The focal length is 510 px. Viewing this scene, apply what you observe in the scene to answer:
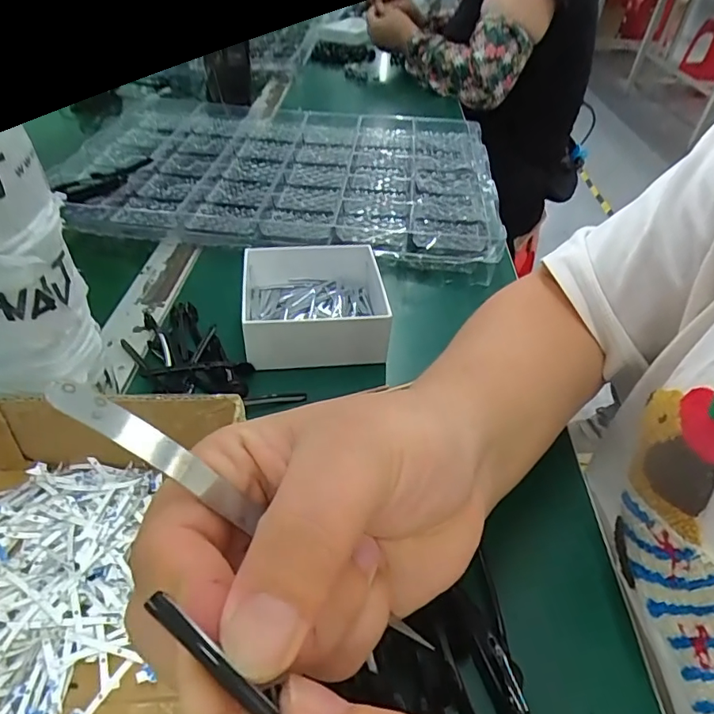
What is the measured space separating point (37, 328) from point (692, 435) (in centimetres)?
29.8

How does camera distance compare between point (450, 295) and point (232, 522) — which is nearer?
point (232, 522)

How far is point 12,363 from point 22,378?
1.1cm

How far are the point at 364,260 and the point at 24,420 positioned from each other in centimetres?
26.6

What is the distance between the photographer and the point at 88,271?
518mm

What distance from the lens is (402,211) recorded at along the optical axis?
51.1 cm

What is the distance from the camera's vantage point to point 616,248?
10.58 inches

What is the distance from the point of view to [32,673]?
0.708ft

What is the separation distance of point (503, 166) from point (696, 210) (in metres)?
0.856

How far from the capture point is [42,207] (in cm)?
23.6

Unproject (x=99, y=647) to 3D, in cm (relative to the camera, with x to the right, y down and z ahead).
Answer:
(-11.3, 12.7, 22.3)

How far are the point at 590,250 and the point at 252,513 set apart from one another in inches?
9.62

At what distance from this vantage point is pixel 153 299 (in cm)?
42.3

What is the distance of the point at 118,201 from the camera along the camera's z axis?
1.621 feet

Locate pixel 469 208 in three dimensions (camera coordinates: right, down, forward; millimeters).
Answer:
(114, -151, 518)

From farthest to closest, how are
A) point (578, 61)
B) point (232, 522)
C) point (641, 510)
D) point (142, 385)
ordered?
point (578, 61)
point (142, 385)
point (641, 510)
point (232, 522)

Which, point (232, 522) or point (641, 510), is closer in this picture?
point (232, 522)

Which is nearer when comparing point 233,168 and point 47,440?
point 47,440

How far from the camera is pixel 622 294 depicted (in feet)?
0.866

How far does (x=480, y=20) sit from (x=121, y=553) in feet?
3.204

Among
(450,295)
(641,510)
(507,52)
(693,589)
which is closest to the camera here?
(693,589)

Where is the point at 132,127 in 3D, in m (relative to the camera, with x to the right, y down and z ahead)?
(-0.266, -0.273, 0.605)

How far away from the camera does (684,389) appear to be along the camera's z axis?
0.702 feet
